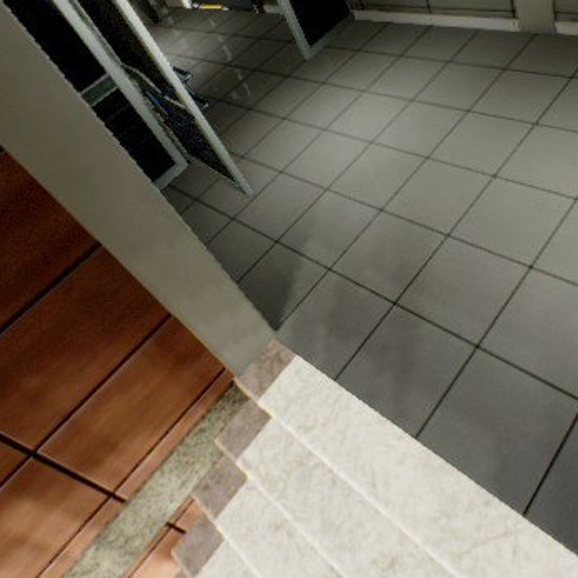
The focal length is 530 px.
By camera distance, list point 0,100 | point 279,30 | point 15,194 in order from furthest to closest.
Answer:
point 279,30 > point 15,194 > point 0,100

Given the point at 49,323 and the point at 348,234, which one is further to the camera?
the point at 348,234

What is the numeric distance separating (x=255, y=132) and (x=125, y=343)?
8.18ft

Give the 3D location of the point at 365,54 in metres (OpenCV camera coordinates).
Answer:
(0.68, -2.09, 4.43)

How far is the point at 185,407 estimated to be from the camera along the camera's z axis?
9.29 ft

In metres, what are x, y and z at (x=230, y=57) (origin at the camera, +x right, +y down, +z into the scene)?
(-0.63, -2.51, 5.54)

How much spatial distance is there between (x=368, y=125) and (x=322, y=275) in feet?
4.49

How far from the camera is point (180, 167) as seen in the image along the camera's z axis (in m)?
4.45

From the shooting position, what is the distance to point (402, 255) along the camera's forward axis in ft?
9.63

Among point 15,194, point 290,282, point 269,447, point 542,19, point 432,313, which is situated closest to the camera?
point 15,194

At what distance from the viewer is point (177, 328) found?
2602mm

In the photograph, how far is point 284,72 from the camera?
4837 mm

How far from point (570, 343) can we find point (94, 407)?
206 centimetres

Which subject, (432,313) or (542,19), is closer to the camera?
(432,313)

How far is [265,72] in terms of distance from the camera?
4.99 meters

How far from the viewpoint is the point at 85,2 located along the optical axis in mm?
3338

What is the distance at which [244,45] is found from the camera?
220 inches

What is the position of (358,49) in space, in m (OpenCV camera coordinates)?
(0.63, -2.19, 4.53)

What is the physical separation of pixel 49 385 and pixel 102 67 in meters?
2.46

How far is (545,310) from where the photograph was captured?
238 cm

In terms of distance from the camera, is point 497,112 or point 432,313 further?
point 497,112

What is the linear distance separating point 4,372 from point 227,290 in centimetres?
93

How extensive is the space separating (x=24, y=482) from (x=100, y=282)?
85 centimetres
